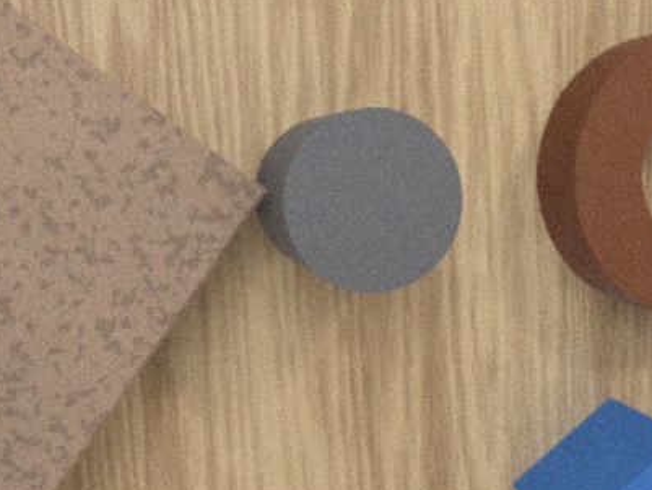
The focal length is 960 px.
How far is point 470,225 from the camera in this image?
0.213 m

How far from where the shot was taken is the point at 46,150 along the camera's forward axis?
0.171m

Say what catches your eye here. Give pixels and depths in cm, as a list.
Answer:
- cylinder (361,197): 16.9 cm

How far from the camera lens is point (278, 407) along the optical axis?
208mm

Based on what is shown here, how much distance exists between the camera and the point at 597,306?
0.727ft

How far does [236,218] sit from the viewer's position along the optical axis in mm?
179

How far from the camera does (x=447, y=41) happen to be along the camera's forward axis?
0.208 m

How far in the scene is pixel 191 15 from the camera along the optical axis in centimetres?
19.7

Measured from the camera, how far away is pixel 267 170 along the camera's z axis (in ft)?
0.623
